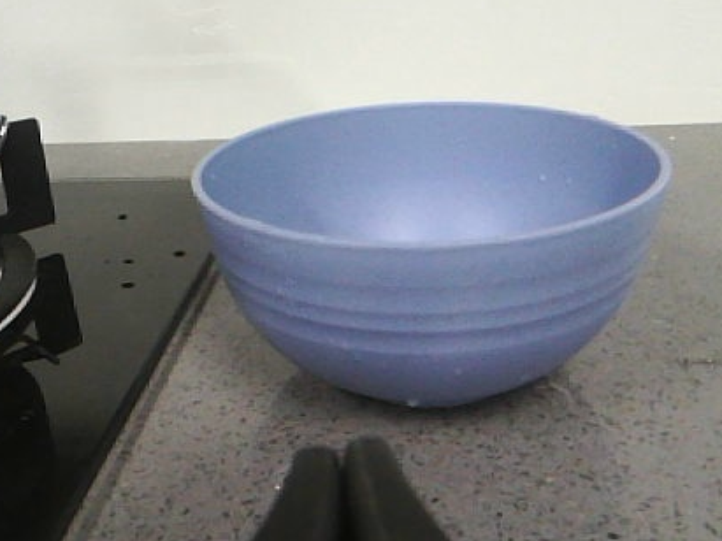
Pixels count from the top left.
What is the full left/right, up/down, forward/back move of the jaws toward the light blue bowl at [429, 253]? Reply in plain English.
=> 2.1 centimeters to the right, 0.1 centimeters up and 10.0 centimeters forward to reach the light blue bowl.
